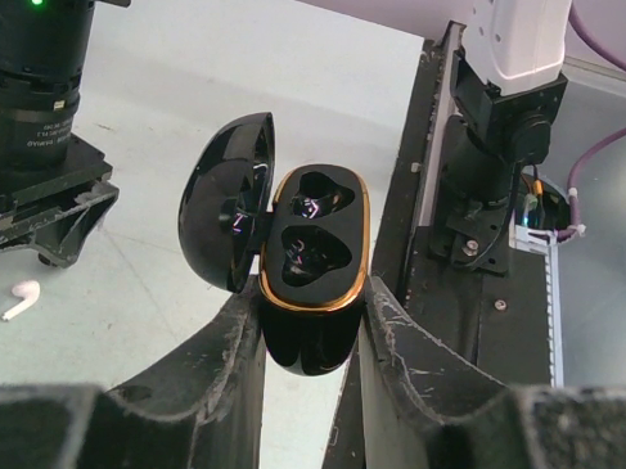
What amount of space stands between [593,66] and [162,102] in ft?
1.791

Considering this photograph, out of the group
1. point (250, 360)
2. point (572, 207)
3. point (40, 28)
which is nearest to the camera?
point (250, 360)

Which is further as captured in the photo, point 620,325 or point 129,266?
point 620,325

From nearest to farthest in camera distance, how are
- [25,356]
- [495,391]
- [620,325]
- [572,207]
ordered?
1. [495,391]
2. [25,356]
3. [620,325]
4. [572,207]

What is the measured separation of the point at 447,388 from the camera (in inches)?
2.96

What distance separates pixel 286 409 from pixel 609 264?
329 millimetres

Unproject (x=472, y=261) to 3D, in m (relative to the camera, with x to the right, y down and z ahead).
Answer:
(0.133, 0.022, 0.458)

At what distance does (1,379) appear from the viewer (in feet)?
1.168

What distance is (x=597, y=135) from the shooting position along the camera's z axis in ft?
2.042

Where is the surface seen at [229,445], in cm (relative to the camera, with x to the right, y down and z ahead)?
(-1.1, 2.8, 7.6)

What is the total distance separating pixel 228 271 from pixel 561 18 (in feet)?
1.130

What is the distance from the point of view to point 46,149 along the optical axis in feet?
0.993

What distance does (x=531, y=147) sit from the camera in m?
0.420

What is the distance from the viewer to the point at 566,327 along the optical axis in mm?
447

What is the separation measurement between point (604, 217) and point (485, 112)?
21.7 centimetres

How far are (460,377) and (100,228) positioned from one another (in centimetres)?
40.7

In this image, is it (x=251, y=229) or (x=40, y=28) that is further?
(x=40, y=28)

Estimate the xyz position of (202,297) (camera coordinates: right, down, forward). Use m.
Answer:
(-0.082, 0.047, 0.416)

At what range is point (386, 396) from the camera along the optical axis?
0.079m

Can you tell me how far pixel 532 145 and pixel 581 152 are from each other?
0.223 m

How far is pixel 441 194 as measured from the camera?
1.650 feet

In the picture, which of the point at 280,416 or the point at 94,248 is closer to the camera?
the point at 280,416

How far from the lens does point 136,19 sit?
0.626 m
